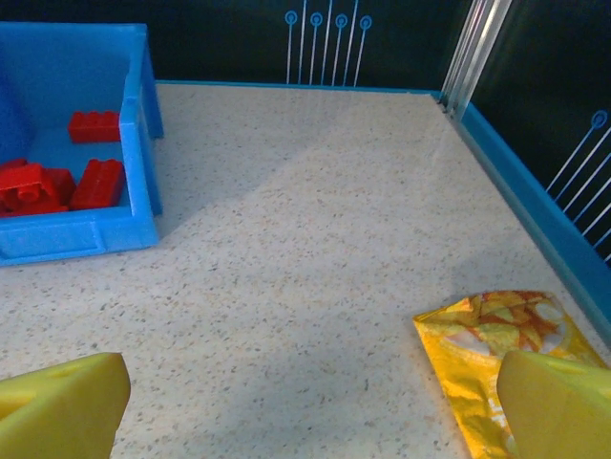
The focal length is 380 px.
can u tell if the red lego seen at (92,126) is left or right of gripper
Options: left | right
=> left
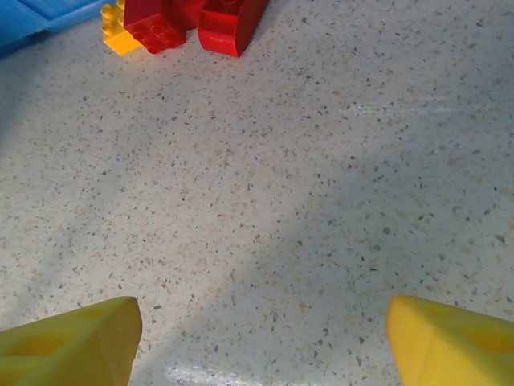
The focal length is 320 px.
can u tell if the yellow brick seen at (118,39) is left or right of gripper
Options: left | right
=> left
